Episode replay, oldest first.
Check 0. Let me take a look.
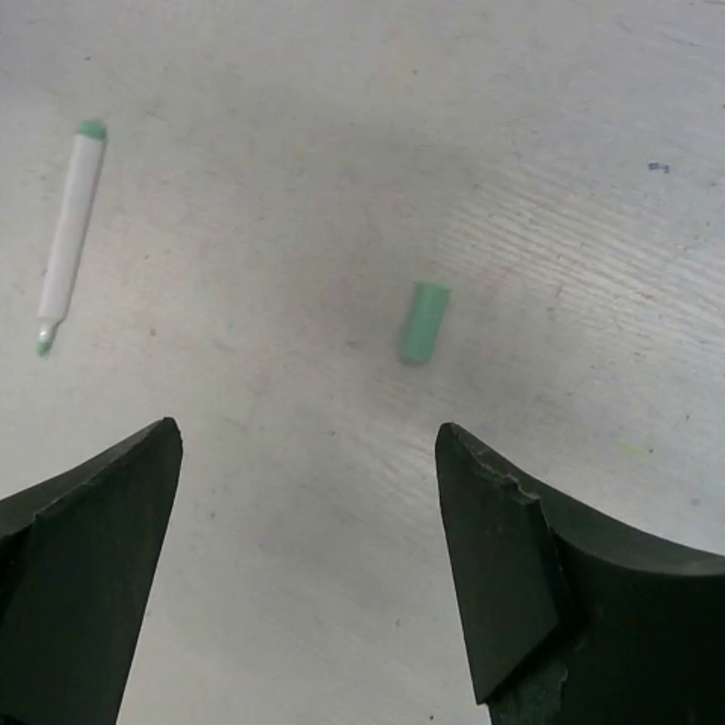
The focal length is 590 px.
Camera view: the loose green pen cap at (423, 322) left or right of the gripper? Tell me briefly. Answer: Right.
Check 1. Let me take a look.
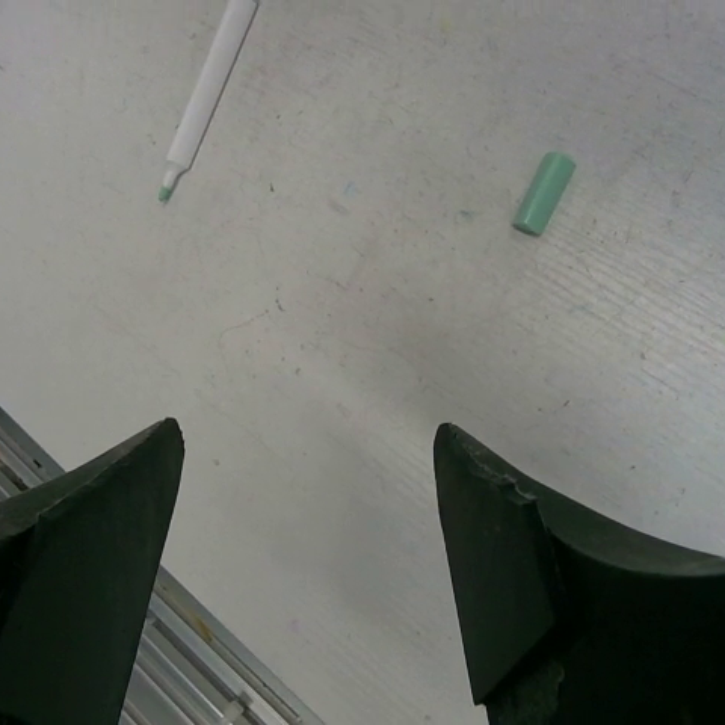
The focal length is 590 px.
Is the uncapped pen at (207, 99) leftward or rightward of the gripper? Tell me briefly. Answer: left
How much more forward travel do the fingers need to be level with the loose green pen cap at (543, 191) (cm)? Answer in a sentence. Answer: It's 12.2 cm.
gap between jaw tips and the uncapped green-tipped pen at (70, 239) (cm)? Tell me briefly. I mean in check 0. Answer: Around 19.3 cm to the uncapped green-tipped pen at (70, 239).
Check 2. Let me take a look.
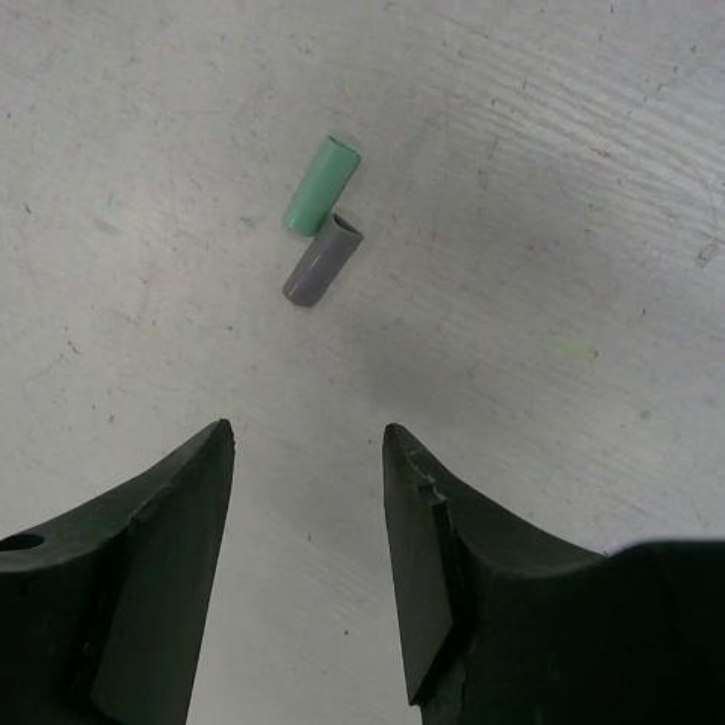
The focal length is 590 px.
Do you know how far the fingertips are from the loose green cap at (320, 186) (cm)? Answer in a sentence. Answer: That's about 8.1 cm.
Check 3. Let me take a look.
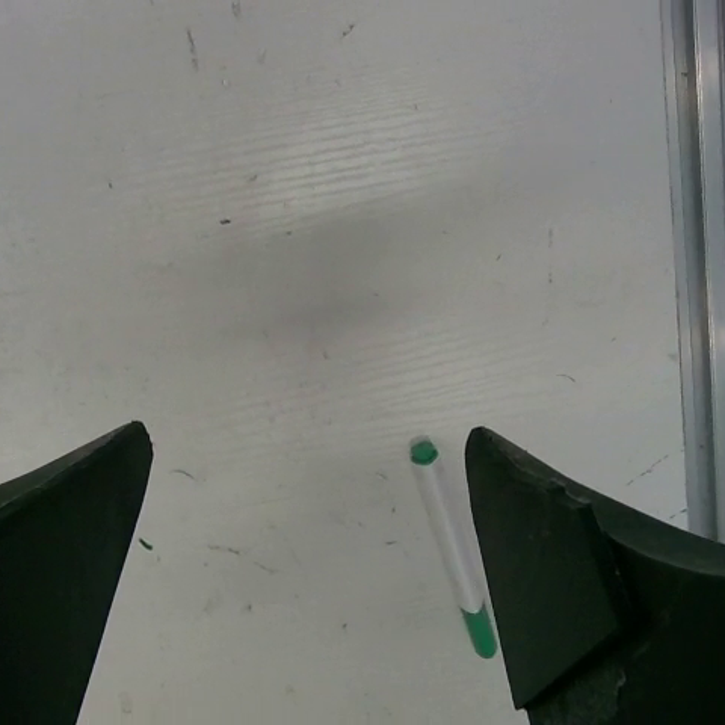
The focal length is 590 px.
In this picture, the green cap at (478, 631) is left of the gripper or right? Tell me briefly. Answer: Hmm, right.
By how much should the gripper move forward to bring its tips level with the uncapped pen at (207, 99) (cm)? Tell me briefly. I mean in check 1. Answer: Around 21.1 cm to go.
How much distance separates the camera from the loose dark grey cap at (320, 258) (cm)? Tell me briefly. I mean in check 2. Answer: Close to 18.9 cm.
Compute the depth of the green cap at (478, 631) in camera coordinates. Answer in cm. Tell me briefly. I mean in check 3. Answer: 31.1 cm or so.
